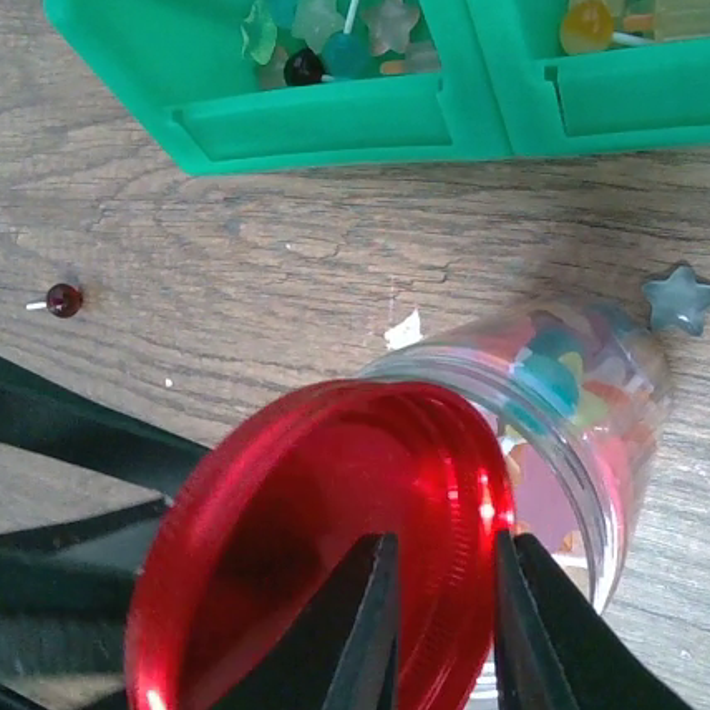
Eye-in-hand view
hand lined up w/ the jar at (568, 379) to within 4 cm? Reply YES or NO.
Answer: YES.
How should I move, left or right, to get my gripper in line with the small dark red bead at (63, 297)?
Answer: left
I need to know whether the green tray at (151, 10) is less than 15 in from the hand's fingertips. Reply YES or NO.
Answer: YES.
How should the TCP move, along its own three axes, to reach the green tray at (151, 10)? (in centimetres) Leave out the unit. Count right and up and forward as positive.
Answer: (-9.1, 7.9, 15.0)
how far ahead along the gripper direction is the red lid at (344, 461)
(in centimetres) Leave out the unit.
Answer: 1.1
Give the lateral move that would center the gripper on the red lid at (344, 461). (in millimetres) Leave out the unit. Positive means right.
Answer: -16
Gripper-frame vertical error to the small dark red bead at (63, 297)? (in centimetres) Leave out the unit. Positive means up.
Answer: -3.7
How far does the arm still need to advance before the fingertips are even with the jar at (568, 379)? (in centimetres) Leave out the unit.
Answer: 4.2
